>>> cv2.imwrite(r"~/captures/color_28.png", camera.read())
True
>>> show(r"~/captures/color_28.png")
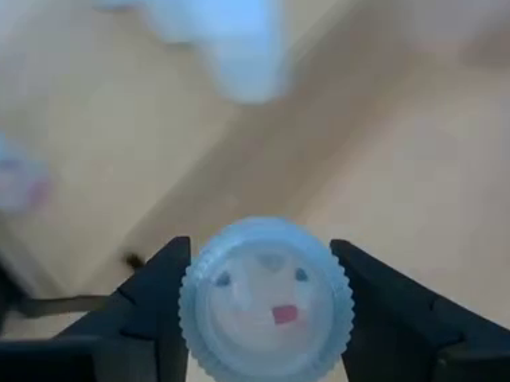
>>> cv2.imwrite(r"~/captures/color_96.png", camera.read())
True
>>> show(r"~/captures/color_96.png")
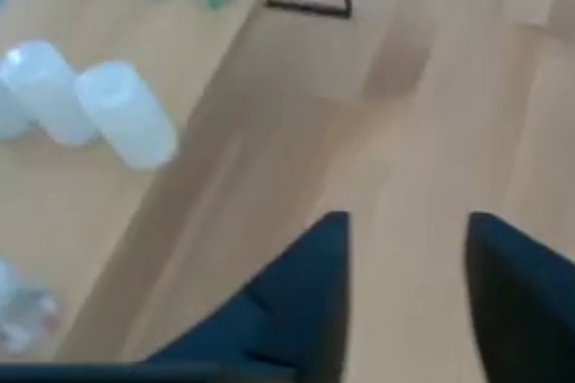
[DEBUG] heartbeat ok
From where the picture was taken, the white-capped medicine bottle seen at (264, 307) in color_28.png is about 8 cm away.
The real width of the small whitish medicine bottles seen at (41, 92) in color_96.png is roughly 3 cm.
